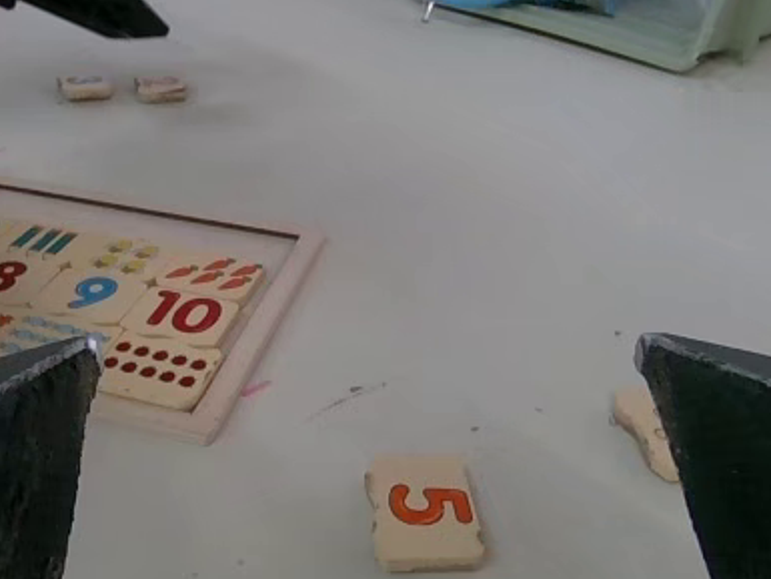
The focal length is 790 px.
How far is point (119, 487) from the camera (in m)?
0.216
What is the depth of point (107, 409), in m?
0.237
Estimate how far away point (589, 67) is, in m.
0.507
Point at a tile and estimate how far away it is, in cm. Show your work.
Location: (421, 495)
Opposite edges: (374, 519), (473, 505)
Apparent size = √((473 - 374)² + (519 - 505)²) = 100 px
True size ≈ 2.6 cm
Distance = focal length · true size / apparent size = 790 · 2.6 / 100 = 20.5 cm
